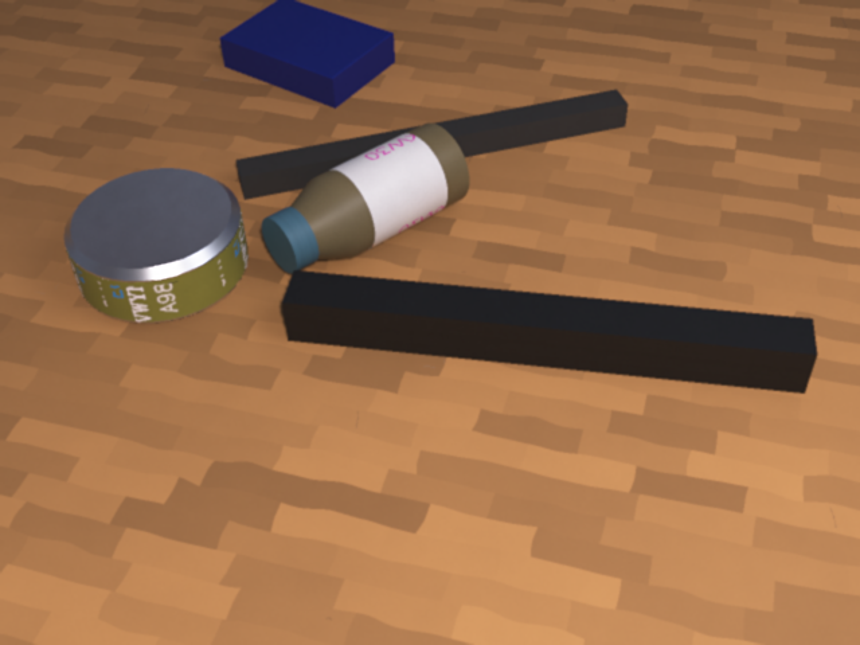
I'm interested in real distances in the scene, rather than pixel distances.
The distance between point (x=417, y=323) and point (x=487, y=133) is 161 mm.
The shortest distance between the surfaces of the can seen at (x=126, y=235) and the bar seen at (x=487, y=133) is 23 mm.
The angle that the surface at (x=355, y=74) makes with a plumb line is 0 deg.
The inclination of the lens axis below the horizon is 44 deg.
